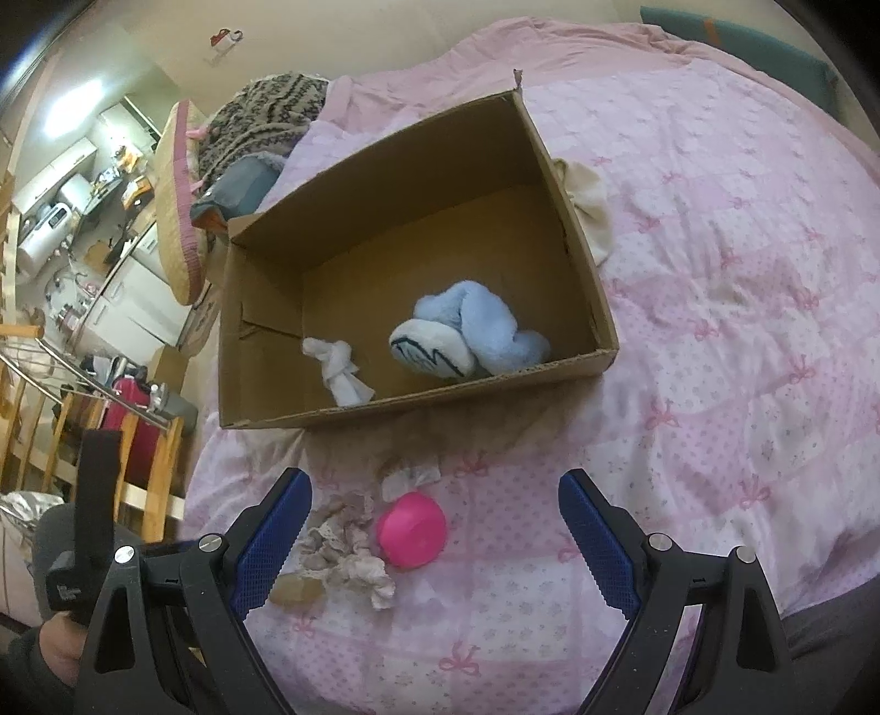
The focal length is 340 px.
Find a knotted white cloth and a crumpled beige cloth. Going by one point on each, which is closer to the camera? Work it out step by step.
Knotted white cloth: at (340, 370), depth ~ 28.8 cm
Crumpled beige cloth: at (346, 555), depth ~ 19.9 cm
Depths: 19.9 < 28.8
Closer to the camera: crumpled beige cloth
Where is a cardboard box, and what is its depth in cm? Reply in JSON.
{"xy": [583, 362], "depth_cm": 14.0}
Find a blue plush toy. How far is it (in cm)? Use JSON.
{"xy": [483, 330], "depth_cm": 19.0}
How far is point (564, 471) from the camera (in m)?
0.19
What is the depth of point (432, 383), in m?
0.26
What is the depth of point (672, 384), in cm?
17.7
